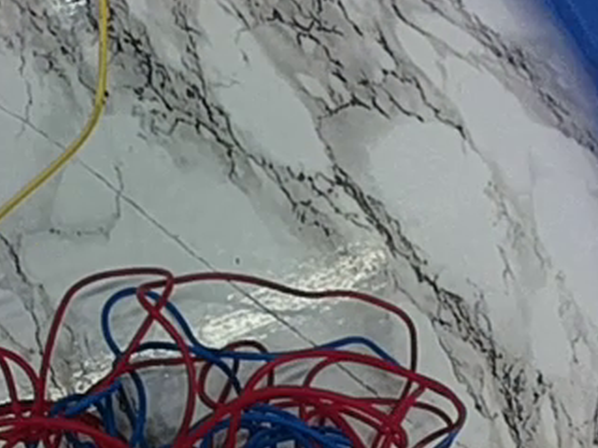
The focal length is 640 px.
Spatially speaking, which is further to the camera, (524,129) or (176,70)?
(524,129)

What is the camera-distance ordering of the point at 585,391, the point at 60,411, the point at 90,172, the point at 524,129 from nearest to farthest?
the point at 60,411
the point at 90,172
the point at 585,391
the point at 524,129

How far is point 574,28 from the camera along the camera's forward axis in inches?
9.58

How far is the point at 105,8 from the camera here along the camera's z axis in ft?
0.676

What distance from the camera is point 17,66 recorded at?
0.633 feet

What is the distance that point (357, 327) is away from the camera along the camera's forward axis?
197 mm

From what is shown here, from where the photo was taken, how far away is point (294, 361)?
0.620 feet

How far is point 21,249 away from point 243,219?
68 mm

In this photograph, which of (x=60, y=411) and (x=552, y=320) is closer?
(x=60, y=411)

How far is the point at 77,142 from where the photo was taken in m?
0.191

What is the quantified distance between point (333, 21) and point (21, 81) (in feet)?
0.363

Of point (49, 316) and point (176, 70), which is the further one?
point (176, 70)

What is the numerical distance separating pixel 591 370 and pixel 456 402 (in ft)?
0.195

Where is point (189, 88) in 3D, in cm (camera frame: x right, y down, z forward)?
(-3.5, -4.4, 20.5)

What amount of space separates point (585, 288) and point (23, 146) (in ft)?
0.659

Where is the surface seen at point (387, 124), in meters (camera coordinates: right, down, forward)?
(0.031, -0.034, 0.219)

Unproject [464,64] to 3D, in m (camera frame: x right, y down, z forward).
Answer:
(0.063, -0.060, 0.235)

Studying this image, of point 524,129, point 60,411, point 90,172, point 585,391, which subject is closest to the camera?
point 60,411

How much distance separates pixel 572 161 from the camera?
237mm

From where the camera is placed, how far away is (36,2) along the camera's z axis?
0.658ft

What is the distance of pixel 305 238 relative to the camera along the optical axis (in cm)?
20.1

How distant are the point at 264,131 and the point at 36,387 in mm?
106
